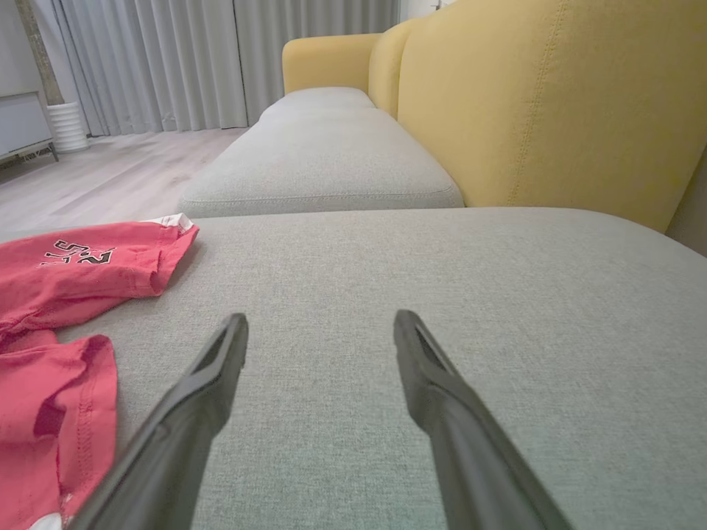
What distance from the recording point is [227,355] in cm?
8.8

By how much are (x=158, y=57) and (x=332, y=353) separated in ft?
13.471

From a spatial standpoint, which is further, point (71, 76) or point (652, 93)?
point (71, 76)

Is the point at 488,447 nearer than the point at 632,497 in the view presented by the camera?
Yes

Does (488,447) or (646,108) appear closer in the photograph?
(488,447)

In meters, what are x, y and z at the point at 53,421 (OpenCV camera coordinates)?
(-0.159, 0.083, 0.169)

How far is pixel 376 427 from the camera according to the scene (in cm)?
19.0

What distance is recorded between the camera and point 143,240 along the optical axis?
1.127ft

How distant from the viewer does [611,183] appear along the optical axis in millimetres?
607

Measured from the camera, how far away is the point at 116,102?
11.360 ft

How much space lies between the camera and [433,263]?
0.332 m

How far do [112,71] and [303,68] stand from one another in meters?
2.063

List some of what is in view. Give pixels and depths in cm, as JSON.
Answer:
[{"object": "yellow backrest", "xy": [565, 111], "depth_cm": 55.9}]

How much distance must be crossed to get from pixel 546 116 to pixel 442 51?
1.621 feet

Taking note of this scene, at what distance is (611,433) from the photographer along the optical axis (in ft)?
0.631

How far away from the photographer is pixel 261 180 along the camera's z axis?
2.275ft

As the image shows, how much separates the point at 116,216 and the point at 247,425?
1.707 metres

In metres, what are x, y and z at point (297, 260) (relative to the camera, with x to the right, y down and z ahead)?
(-0.051, -0.004, 0.331)
